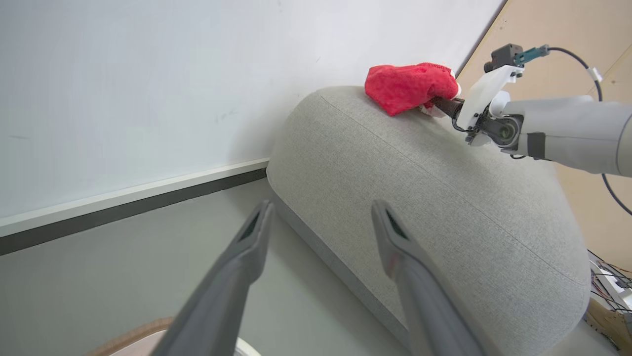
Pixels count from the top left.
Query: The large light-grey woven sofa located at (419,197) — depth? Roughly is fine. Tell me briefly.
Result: That's 0.34 m.
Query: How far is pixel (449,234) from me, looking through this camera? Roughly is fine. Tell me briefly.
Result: About 0.32 m from the camera.
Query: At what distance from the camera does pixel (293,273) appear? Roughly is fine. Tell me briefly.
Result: The camera is 0.51 m from pixel (293,273).
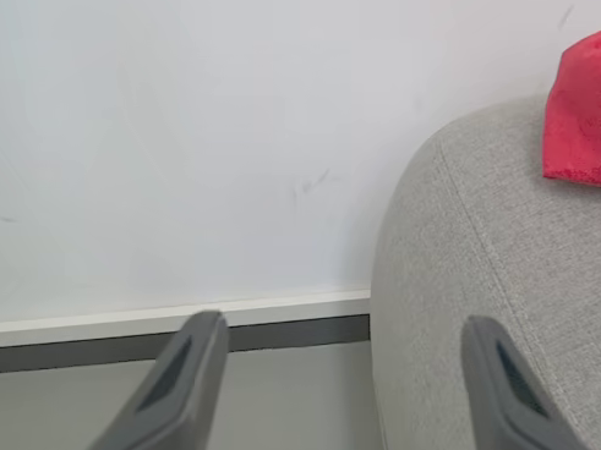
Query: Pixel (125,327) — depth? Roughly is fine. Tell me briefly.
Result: That's 0.65 m.
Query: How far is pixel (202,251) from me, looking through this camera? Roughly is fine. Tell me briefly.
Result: About 0.61 m from the camera.
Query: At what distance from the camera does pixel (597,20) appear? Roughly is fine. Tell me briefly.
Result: The camera is 0.49 m from pixel (597,20).
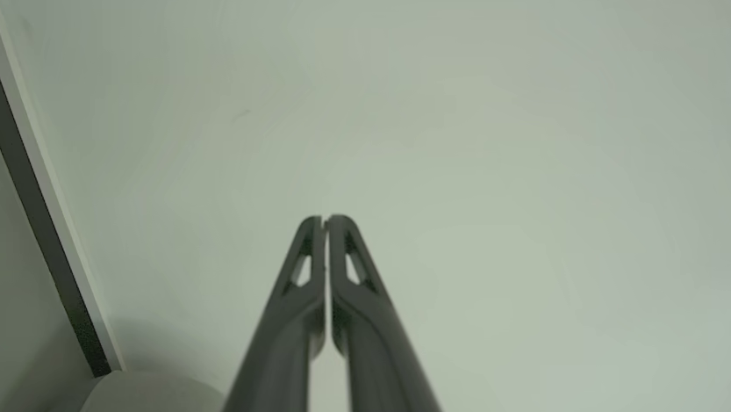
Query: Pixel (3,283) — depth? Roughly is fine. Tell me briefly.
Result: That's 0.58 m.
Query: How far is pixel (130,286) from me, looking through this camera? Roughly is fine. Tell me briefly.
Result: About 0.72 m from the camera.
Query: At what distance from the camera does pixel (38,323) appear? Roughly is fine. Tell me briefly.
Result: The camera is 0.65 m from pixel (38,323).
